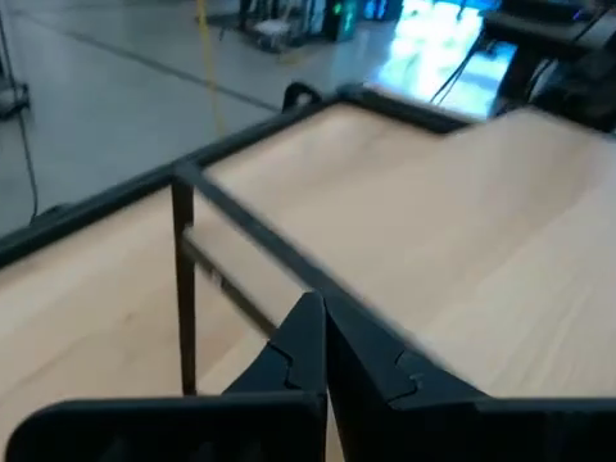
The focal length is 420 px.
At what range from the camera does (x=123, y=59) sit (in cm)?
361.6

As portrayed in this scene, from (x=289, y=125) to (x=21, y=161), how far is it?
2083mm

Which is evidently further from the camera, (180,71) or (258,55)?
(258,55)

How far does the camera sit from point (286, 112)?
27.91 inches

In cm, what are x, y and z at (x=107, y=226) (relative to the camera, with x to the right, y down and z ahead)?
(-21.1, -0.5, 42.2)

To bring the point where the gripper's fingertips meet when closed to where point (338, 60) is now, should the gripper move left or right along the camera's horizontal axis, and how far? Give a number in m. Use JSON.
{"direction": "right", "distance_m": 0.304}

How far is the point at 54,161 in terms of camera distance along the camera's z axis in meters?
2.164

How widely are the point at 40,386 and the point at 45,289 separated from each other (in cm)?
9.9

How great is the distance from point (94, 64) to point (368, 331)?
404.2 centimetres

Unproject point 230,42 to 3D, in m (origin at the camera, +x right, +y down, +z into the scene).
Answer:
(-0.842, -2.021, 4.433)

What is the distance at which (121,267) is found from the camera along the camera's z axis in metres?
0.378

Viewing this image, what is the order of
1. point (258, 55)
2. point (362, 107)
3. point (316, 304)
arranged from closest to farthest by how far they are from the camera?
point (316, 304) → point (362, 107) → point (258, 55)

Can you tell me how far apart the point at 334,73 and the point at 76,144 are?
2564mm

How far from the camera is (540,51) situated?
3.400ft

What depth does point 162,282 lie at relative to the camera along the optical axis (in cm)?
37.1

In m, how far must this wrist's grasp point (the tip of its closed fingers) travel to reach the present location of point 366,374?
0.042

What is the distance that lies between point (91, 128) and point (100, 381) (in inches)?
104.12

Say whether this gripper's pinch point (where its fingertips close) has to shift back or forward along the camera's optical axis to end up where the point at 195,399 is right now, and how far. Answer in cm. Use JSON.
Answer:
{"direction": "back", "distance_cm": 7.5}

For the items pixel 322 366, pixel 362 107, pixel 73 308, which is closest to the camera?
pixel 322 366

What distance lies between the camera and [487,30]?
1156mm

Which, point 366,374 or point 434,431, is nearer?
point 434,431

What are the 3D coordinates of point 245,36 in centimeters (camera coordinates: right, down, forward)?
(-72.3, -223.5, 475.0)

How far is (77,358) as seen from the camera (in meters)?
0.298

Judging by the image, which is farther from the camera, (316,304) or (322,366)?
(316,304)

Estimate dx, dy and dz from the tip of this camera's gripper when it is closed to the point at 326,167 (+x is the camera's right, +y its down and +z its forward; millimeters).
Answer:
(21, -110, 485)

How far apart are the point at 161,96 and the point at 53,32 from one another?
1910 mm

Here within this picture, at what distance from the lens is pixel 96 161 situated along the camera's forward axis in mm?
2229
